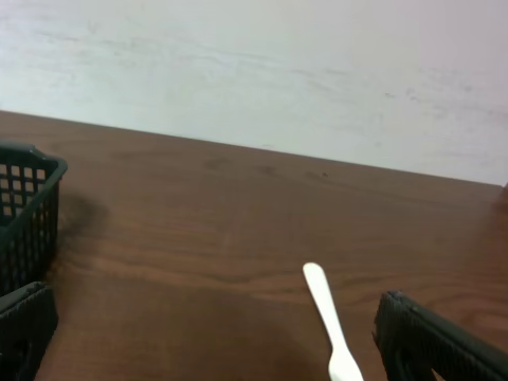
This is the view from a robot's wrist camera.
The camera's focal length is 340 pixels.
Q1. Say the move that gets the fingers lined up with the white plastic spoon. [inches]
A1. Right: 4.1 inches / down: 6.6 inches.

Q2. How much more must the gripper move forward for its fingers to be level with the white plastic spoon? [inches]
A2. 4.6 inches.

